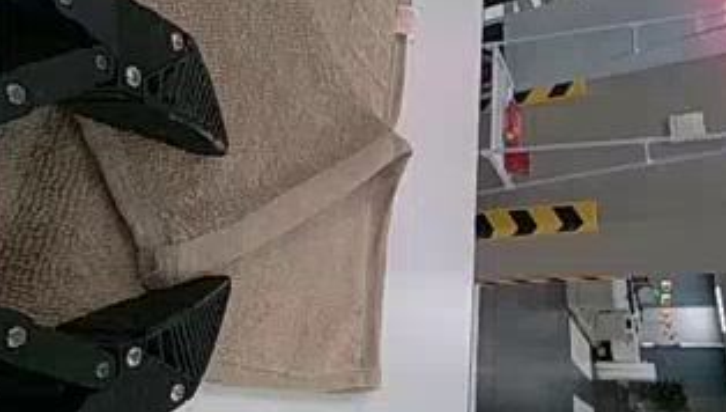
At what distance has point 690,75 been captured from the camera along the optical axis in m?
1.970

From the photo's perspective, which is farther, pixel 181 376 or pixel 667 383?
pixel 667 383

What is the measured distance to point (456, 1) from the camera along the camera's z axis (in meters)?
0.542

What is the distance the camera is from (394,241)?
355 mm

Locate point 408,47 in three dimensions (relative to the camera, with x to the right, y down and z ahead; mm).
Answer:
(38, -130, 413)

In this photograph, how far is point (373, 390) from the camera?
0.291 metres

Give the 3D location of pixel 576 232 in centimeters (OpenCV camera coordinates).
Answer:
(89.8, 11.1, 203.5)

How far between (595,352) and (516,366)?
5.265 metres

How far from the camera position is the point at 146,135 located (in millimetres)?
184

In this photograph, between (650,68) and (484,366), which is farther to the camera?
(484,366)

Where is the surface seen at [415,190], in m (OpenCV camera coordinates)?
(0.042, -0.012, 0.396)

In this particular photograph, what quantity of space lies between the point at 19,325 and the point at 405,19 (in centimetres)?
34.0

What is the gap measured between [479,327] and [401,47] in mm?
2891

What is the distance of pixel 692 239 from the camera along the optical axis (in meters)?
1.977

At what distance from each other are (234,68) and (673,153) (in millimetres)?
2083

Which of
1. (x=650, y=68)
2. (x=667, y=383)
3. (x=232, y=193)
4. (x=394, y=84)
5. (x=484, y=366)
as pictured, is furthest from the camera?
(x=667, y=383)

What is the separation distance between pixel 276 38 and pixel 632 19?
2.513 m

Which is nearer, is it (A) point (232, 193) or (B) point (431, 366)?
(A) point (232, 193)

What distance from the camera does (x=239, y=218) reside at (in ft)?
0.714

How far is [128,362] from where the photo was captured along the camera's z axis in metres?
0.141

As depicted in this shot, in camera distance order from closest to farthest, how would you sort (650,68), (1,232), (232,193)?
(1,232) < (232,193) < (650,68)

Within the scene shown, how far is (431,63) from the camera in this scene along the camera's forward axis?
45.7 centimetres

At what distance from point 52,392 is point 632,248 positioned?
7.864 ft
